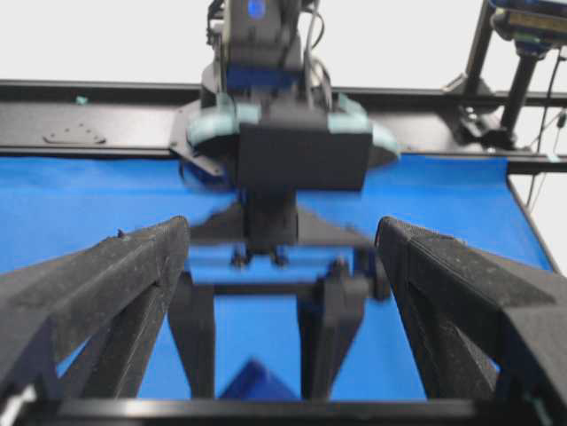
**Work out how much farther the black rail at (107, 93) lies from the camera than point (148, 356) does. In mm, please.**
664 mm.

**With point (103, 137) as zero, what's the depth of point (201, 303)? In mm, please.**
-456 mm.

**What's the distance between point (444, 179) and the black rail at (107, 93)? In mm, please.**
476 mm.

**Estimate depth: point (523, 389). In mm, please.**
86 mm.

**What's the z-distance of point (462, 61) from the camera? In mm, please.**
868 mm.

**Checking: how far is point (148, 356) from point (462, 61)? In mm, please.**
839 mm.

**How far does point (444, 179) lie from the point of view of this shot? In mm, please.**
669 mm.

